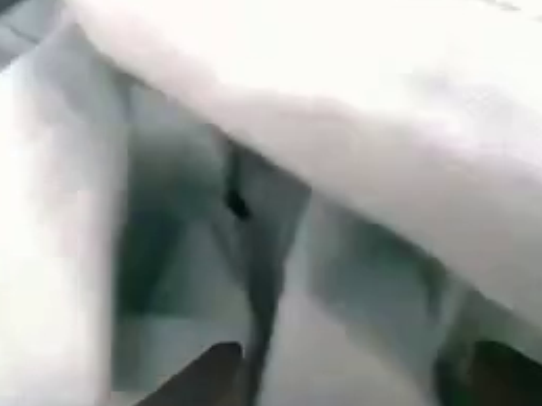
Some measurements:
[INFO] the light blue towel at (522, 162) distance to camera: 7.6 cm
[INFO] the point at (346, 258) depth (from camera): 11.4 cm
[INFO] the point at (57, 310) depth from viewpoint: 10.4 cm
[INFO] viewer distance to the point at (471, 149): 7.7 cm
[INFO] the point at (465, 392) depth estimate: 11.0 cm
